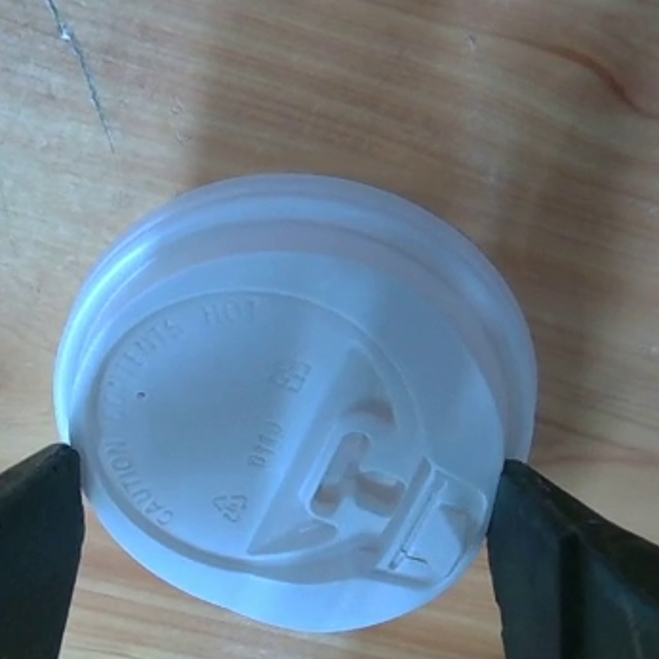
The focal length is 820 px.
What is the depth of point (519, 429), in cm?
14.2
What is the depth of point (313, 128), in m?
0.133
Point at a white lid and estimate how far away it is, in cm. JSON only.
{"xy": [299, 378], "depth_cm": 12.8}
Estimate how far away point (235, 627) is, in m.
0.189
